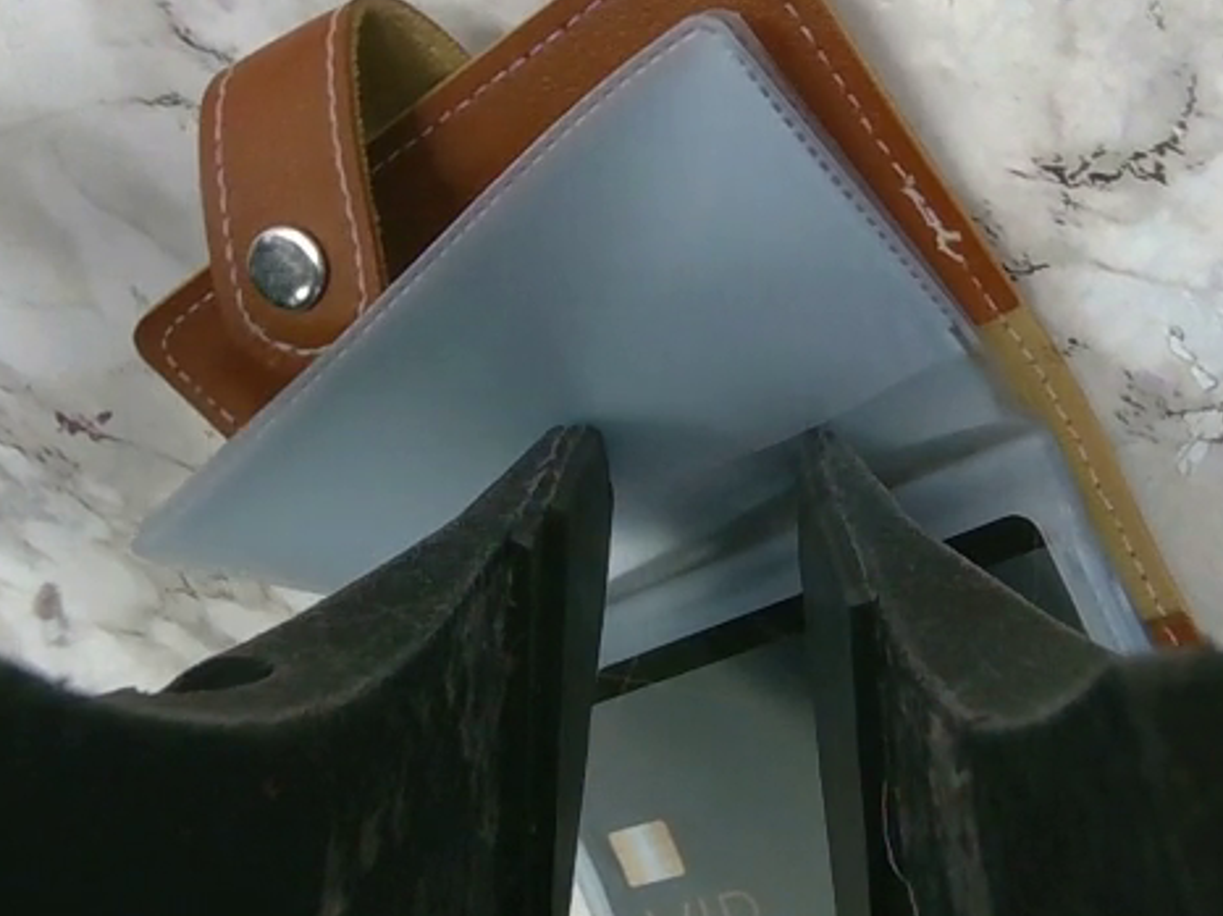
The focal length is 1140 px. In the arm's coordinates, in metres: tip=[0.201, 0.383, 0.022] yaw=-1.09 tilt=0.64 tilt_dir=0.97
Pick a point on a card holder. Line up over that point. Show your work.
Card holder: at (358, 161)
Where the gripper would land: (698, 455)
Offset right in the picture ~ -0.029 m
Offset up in the picture ~ 0.041 m
Picture right, in the arm's axes = (cos(yaw), sin(yaw)) = (cos(-1.09), sin(-1.09)) = (0.462, -0.887)
Picture up, in the arm's axes = (-sin(yaw), cos(yaw)) = (0.887, 0.462)
Move = offset right * picture right + offset up * picture up = -0.029 * (0.462, -0.887) + 0.041 * (0.887, 0.462) = (0.023, 0.045) m
Goal = tip + move = (0.201, 0.383) + (0.023, 0.045) = (0.224, 0.428) m
Length of the move = sqrt(0.023**2 + 0.045**2) = 0.051 m
Lined up before the move (within 0.02 m)? 0.051 >= 0.02, so no
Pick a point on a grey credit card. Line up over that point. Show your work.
Grey credit card: at (704, 804)
Where the gripper would land: (698, 455)
Offset right in the picture ~ 0.001 m
Offset up in the picture ~ -0.054 m
Picture right, in the arm's axes = (cos(yaw), sin(yaw)) = (cos(-1.09), sin(-1.09)) = (0.462, -0.887)
Picture up, in the arm's axes = (-sin(yaw), cos(yaw)) = (0.887, 0.462)
Move = offset right * picture right + offset up * picture up = 0.001 * (0.462, -0.887) + (-0.054) * (0.887, 0.462) = (-0.047, -0.026) m
Goal = tip + move = (0.201, 0.383) + (-0.047, -0.026) = (0.154, 0.357) m
Length of the move = sqrt((-0.047)**2 + (-0.026)**2) = 0.054 m
Lined up before the move (within 0.02 m)? 0.054 >= 0.02, so no
